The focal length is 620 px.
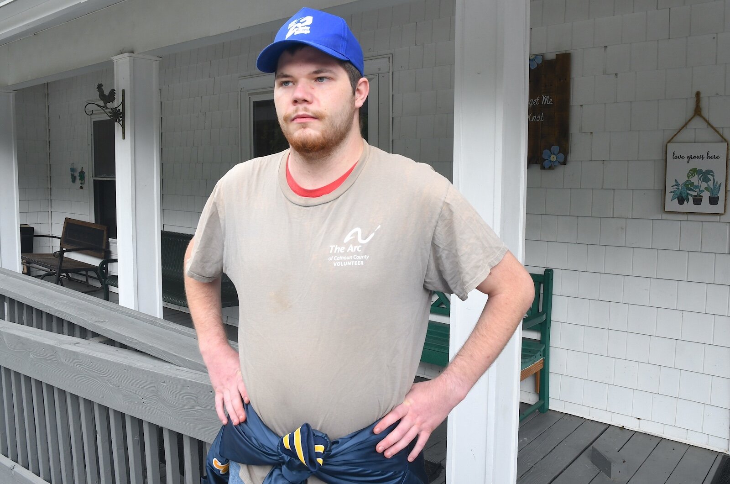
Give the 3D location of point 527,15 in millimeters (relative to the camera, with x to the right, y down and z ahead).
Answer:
(645, -897, 2467)

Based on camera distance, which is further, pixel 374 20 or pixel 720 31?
pixel 374 20

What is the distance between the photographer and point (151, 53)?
4.51 meters

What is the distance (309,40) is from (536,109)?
11.1ft

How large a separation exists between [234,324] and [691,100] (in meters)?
4.82

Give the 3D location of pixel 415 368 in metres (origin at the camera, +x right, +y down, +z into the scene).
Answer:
(0.11, 0.27, 1.32)

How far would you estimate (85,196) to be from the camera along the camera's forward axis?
8.91 m

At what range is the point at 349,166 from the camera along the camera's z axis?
4.22 ft

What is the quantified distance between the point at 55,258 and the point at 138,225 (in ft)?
15.6

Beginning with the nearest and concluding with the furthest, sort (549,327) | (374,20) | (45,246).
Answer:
1. (549,327)
2. (374,20)
3. (45,246)

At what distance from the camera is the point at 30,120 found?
9.70 metres

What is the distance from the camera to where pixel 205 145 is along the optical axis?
690 centimetres

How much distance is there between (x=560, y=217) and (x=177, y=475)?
3218mm

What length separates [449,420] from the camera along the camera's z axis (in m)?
2.61

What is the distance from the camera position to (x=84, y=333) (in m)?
2.90

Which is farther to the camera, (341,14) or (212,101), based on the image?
(212,101)

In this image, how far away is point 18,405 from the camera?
2639 mm

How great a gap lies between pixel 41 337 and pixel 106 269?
5.49 metres

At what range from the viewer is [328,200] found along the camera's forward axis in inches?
49.0

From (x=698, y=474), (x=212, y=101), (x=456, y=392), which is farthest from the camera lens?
(x=212, y=101)

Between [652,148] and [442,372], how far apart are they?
316 cm

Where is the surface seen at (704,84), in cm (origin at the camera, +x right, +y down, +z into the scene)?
(198, -92, 362)
